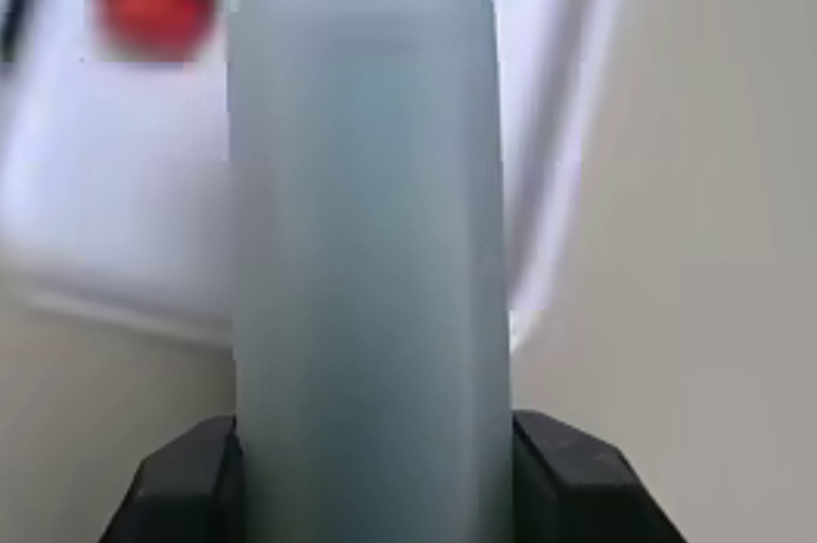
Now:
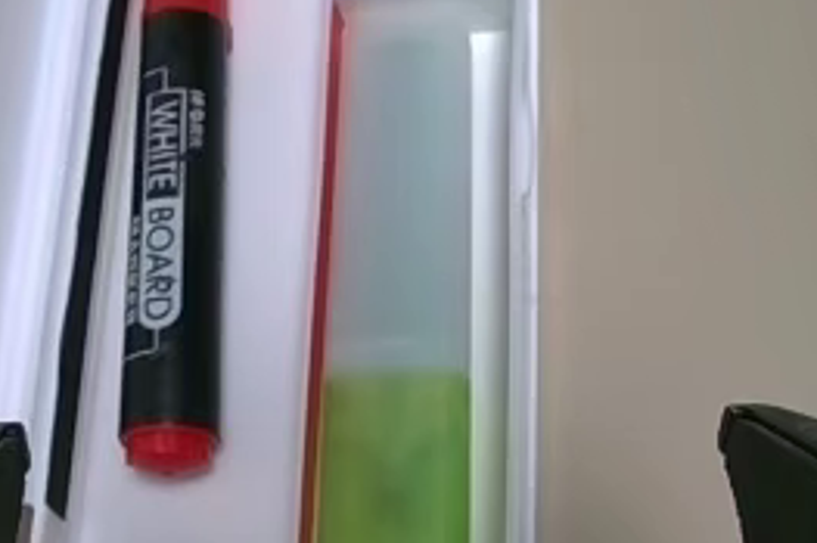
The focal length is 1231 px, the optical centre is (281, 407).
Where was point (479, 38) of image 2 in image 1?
out of view
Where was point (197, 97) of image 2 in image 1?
out of view
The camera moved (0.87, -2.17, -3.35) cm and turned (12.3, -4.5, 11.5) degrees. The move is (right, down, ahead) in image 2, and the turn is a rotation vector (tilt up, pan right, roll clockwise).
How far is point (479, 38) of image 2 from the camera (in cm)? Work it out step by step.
Match in image 1: out of view, so can't triangulate
Estimated depth ≈ 23.8 cm
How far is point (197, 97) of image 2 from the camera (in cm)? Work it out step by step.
Match in image 1: out of view, so can't triangulate
Estimated depth ≈ 23.7 cm
